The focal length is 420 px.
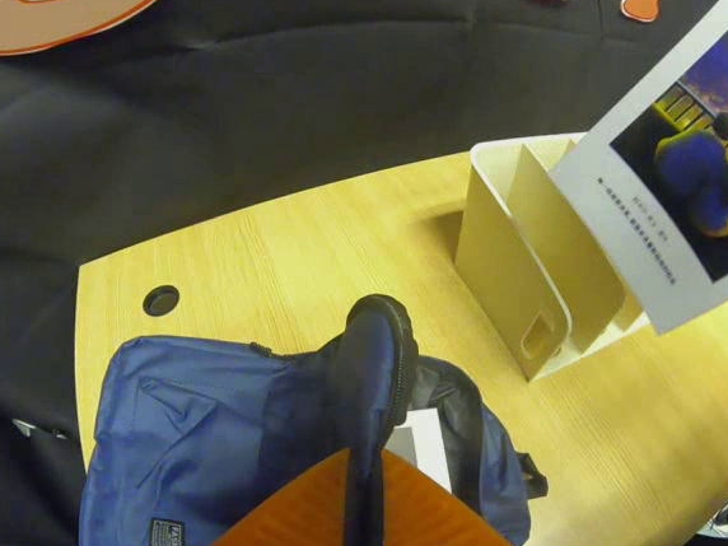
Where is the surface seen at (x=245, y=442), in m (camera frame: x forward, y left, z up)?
(0.316, 0.104, -0.167)

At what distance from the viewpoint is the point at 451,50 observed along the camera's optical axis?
49.3cm

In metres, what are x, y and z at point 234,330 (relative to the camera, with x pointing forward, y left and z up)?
(0.505, 0.168, -0.084)

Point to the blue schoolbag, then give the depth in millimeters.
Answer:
(191, 446), 303 millimeters

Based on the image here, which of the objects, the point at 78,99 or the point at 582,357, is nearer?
the point at 78,99

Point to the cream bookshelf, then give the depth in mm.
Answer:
[528,253], 384 mm

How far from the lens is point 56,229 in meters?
0.46

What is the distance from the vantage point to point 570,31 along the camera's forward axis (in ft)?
1.64

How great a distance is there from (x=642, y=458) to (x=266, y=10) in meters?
0.72

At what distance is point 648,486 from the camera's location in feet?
1.09

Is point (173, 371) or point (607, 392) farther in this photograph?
point (607, 392)

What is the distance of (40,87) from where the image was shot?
29.3cm

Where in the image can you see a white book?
(420, 438)

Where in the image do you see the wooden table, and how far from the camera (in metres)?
[267,250], 0.597 metres

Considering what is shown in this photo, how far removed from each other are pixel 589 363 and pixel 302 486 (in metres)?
0.47

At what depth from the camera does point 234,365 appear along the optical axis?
1.183 feet

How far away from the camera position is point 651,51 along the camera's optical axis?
0.62 m

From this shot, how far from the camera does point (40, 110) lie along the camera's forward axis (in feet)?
1.03

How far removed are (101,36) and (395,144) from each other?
1.601 feet

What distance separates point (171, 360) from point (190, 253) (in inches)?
11.51
